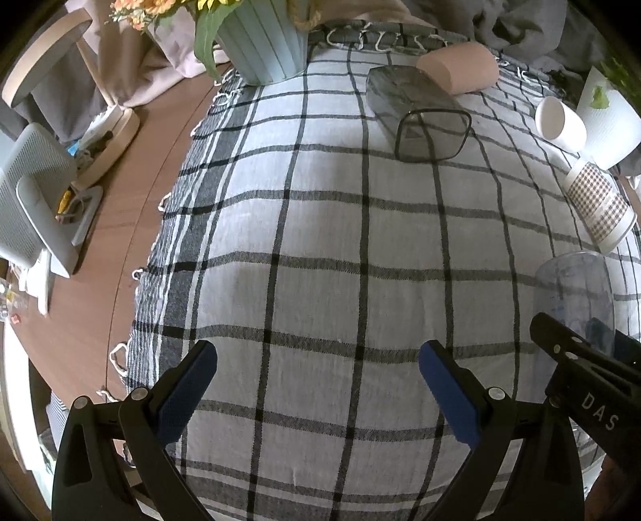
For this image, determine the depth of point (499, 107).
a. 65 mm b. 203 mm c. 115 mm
b.

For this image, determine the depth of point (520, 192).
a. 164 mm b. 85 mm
a.

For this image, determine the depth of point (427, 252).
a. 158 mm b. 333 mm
a.

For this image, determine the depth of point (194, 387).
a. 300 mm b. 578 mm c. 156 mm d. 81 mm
d.

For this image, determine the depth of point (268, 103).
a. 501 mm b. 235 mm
b.

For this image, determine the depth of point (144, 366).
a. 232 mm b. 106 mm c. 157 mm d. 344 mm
c.

